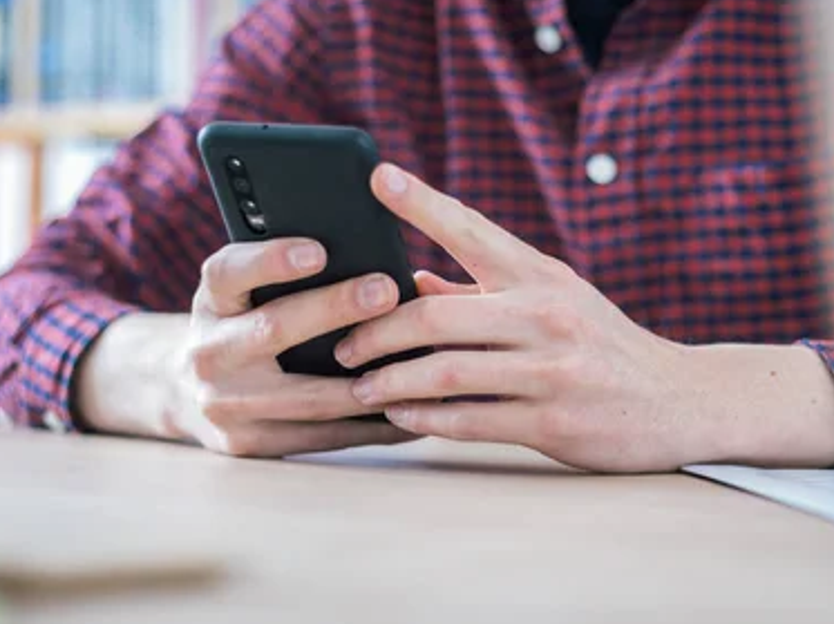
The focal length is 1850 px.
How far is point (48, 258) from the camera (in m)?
1.35
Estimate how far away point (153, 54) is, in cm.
235.2
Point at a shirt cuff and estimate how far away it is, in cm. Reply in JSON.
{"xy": [59, 356], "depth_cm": 117.4}
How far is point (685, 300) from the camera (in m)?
1.40
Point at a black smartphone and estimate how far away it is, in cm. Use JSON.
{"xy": [307, 209], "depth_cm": 89.7}
